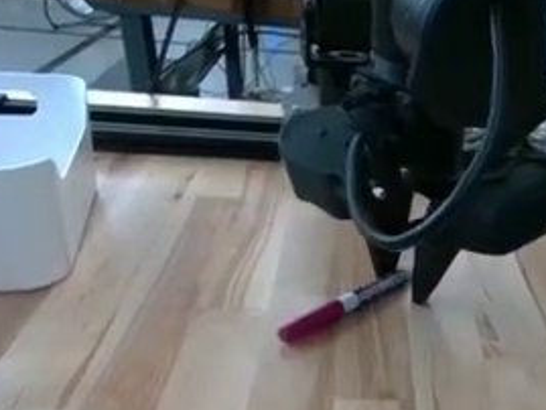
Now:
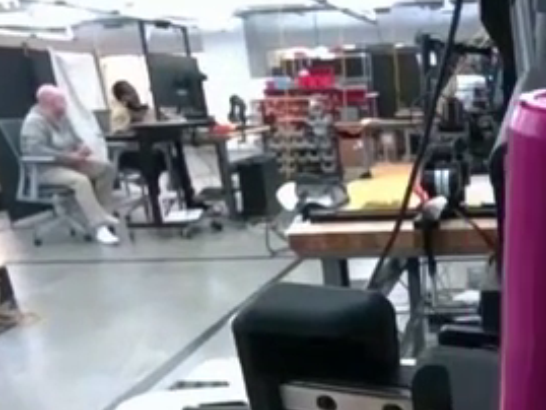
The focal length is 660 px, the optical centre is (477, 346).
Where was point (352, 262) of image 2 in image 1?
[156, 26]
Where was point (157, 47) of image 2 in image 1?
out of view
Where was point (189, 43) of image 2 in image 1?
out of view
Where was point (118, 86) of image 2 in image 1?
out of view
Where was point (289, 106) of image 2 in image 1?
out of view
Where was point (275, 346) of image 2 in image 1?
moved
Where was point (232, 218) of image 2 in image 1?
out of view
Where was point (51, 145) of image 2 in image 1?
out of view
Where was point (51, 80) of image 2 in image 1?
out of view
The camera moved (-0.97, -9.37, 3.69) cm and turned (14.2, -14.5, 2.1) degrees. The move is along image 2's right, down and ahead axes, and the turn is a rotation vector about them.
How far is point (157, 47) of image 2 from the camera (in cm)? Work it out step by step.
In image 1: out of view, so can't triangulate
Depth by eye ~ 470.5 cm
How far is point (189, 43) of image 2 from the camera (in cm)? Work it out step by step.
In image 1: out of view, so can't triangulate
Depth by eye ~ 466.7 cm
